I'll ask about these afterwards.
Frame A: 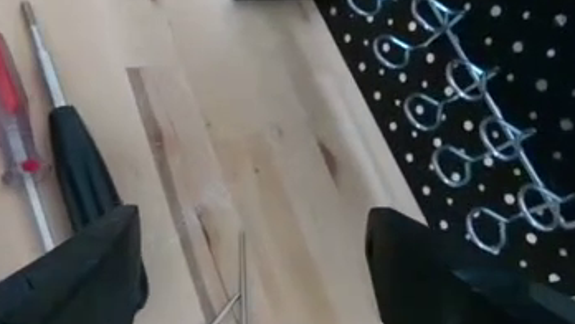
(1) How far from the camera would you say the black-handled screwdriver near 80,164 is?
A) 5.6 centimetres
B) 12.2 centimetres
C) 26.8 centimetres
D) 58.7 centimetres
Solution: C)
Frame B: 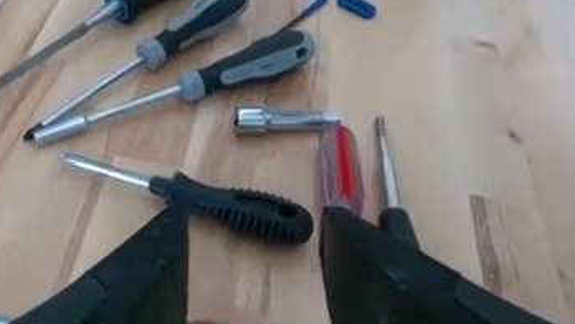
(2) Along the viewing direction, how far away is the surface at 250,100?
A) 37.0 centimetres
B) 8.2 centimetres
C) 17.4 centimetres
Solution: A)
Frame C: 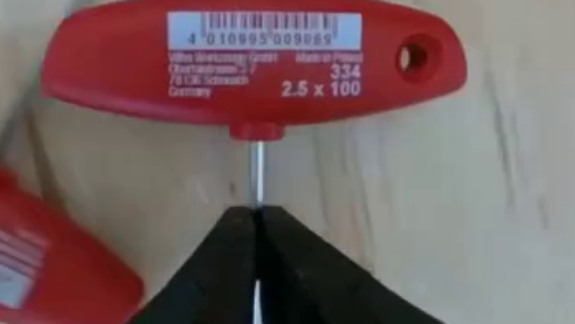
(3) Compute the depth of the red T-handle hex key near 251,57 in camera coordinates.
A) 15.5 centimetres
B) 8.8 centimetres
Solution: B)
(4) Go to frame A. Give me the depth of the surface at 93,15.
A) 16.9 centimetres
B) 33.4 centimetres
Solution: B)
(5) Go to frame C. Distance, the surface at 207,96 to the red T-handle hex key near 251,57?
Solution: 1.0 centimetres
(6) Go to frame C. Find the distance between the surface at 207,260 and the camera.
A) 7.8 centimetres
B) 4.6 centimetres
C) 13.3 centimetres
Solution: A)
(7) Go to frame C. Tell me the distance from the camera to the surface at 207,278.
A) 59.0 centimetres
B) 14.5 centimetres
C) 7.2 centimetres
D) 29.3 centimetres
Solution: C)
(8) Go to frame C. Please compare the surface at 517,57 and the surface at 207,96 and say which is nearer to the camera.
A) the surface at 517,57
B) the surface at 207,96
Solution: B)
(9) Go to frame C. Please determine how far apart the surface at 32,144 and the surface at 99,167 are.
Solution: 1.5 centimetres
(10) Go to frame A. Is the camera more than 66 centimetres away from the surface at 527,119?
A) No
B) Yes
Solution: A)
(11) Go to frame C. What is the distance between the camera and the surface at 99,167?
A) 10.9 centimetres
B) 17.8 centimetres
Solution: A)
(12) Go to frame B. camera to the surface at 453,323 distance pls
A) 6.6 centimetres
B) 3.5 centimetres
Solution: A)
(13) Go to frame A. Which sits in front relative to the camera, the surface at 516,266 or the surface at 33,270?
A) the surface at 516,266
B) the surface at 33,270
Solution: B)
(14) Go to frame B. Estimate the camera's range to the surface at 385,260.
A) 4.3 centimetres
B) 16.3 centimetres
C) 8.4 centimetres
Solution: C)
